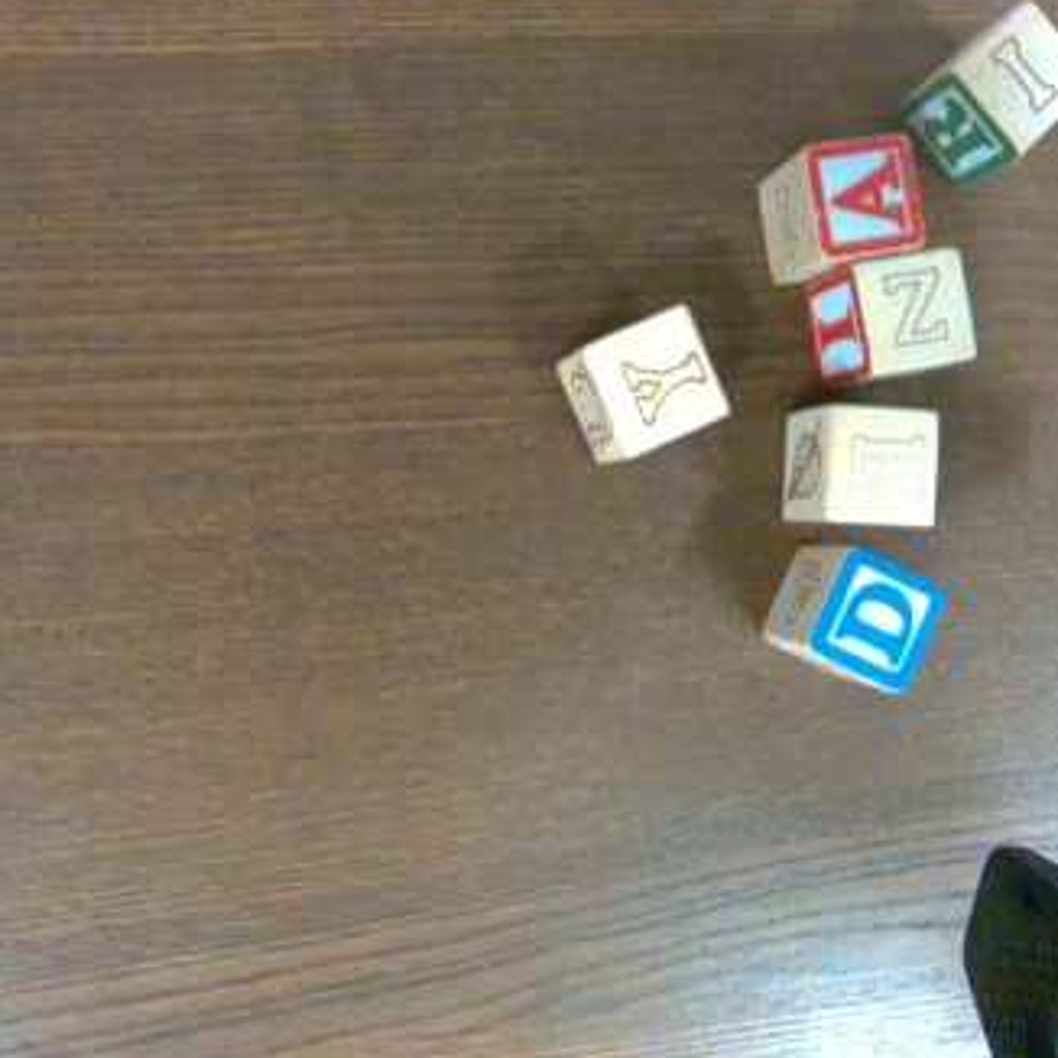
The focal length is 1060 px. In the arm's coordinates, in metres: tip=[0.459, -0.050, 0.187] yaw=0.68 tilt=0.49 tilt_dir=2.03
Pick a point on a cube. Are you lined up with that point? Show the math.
Cube: pixel (988, 105)
Where the gripper would land: (374, 676)
Gap right in the picture ≈ 0.159 m
Gap up in the picture ≈ 0.153 m
Picture right, in the arm's axes = (cos(yaw), sin(yaw)) = (cos(0.68), sin(0.68)) = (0.778, 0.629)
Picture up, in the arm's axes = (-sin(yaw), cos(yaw)) = (-0.629, 0.778)
Move = gap right · picture right + gap up · picture up = 0.159 · (0.778, 0.629) + 0.153 · (-0.629, 0.778) = (0.027, 0.219) m
New position = tip + move = (0.459, -0.050) + (0.027, 0.219) = (0.486, 0.169) m
Length of the move = √(0.027² + 0.219²) = 0.221 m
Lined up (within 0.02 m)? 0.221 ≥ 0.02, so no
